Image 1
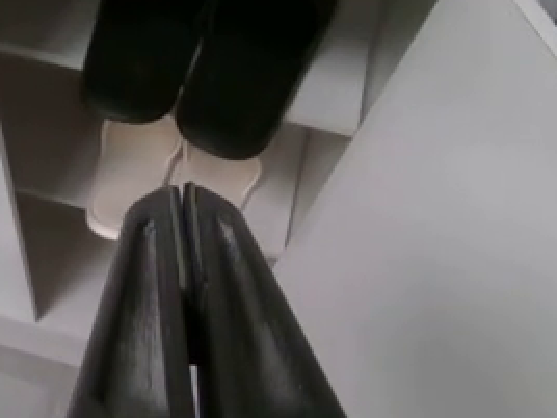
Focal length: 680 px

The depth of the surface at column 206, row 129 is 55.6 cm.
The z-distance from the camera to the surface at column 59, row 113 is 81.0 cm.
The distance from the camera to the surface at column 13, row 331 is 101.8 cm.
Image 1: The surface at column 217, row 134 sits 55.8 cm from the camera.
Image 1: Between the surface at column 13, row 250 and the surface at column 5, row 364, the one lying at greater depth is the surface at column 5, row 364.
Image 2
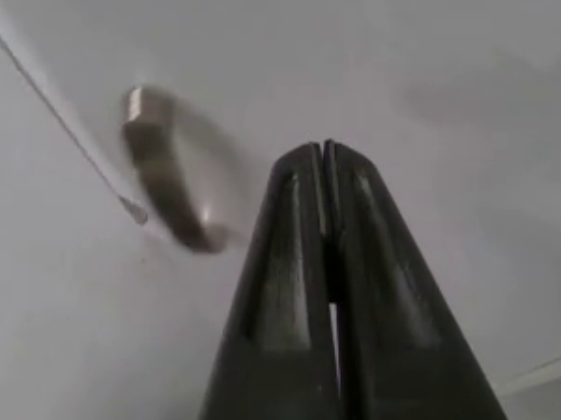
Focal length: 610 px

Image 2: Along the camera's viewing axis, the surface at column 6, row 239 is 103.1 cm out.
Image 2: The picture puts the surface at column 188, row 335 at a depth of 95.6 cm.
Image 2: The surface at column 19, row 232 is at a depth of 103.3 cm.
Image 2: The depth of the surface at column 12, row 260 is 101.7 cm.
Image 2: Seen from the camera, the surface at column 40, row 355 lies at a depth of 96.7 cm.
